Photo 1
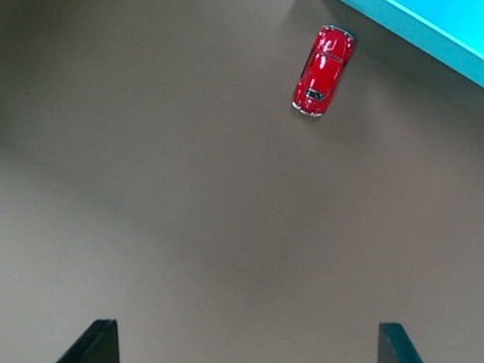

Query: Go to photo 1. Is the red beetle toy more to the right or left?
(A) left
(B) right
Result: (B)
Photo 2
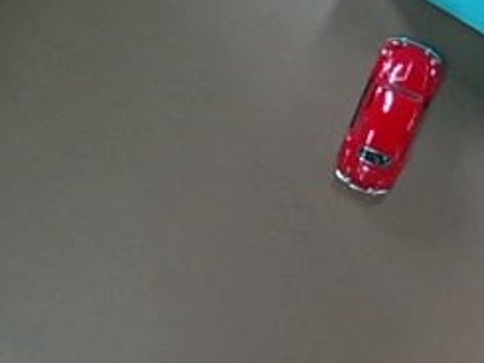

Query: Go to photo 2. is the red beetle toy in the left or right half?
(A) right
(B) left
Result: (A)
